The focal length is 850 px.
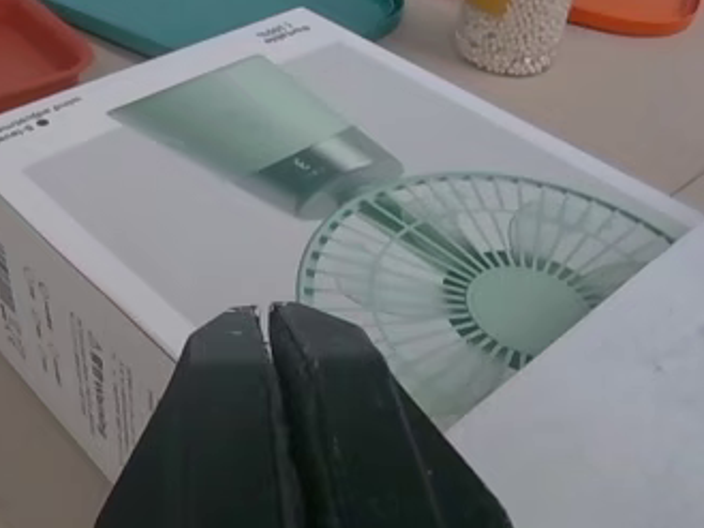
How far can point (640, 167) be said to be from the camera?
43.7cm

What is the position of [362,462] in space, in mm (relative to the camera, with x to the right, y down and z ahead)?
(1, 15, 66)

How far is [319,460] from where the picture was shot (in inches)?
2.61

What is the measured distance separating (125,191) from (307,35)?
111 millimetres

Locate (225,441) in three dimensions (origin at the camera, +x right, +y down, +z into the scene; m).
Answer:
(-0.010, 0.014, 0.065)

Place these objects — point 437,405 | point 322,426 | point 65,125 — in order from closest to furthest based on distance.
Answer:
1. point 322,426
2. point 437,405
3. point 65,125

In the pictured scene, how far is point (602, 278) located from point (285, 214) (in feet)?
0.269

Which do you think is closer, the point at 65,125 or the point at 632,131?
the point at 65,125

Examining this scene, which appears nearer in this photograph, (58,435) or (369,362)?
(369,362)

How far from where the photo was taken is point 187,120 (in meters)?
0.253

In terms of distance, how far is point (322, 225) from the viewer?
226 millimetres

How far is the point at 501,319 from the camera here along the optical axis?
0.690 feet

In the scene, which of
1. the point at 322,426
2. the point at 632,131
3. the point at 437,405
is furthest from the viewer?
the point at 632,131

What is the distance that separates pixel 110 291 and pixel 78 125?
0.070 metres

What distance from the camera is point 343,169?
24.6cm

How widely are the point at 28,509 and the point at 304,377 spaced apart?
211mm

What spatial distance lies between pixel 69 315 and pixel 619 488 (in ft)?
0.451

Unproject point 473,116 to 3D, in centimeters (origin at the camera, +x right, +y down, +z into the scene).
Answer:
(3.7, -4.6, 27.9)

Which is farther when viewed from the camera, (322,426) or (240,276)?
(240,276)

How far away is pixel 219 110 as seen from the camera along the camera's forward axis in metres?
0.259

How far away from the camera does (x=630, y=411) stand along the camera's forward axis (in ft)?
0.626

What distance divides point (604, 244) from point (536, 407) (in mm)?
69

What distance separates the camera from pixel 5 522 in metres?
0.247
